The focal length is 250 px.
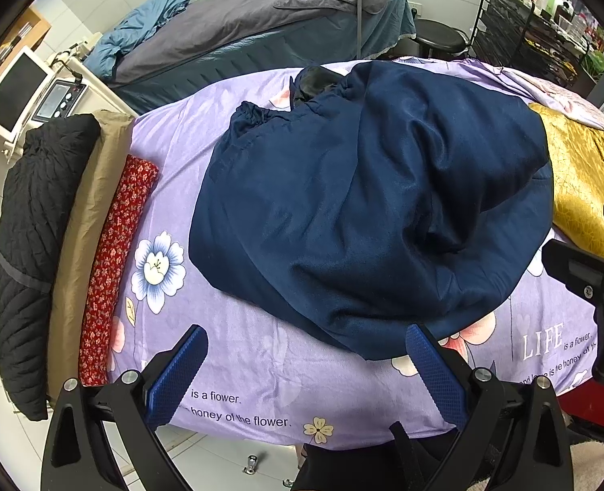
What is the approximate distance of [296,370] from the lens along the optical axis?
30.4cm

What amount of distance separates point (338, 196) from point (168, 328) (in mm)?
357

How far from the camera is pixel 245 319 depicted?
1.108 ft

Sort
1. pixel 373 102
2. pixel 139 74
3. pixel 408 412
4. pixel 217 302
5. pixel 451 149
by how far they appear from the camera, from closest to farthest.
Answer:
1. pixel 451 149
2. pixel 373 102
3. pixel 408 412
4. pixel 217 302
5. pixel 139 74

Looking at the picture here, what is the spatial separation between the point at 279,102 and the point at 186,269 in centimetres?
35.4

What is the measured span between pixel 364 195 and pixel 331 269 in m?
0.05

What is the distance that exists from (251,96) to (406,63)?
13.90 inches

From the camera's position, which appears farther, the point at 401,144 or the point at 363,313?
the point at 363,313

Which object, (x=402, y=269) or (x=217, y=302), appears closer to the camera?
(x=402, y=269)

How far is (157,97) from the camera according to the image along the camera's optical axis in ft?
3.49

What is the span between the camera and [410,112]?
124mm

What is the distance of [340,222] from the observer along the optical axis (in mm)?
162

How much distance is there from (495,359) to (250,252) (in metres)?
0.36

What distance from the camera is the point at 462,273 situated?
185 millimetres

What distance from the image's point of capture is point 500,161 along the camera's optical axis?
0.10 meters

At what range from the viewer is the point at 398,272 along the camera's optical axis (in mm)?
139

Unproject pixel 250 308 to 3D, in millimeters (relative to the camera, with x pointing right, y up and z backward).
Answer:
(-73, -90, -340)

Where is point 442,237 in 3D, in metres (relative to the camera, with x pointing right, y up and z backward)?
(0.095, 0.006, -0.149)

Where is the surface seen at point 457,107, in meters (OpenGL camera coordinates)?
(0.092, 0.084, -0.110)

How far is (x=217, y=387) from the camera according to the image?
0.32 metres

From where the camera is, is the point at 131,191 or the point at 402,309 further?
the point at 131,191

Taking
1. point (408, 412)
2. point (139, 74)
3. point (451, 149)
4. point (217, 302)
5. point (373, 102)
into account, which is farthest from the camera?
point (139, 74)

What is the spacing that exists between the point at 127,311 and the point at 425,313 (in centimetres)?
49.5
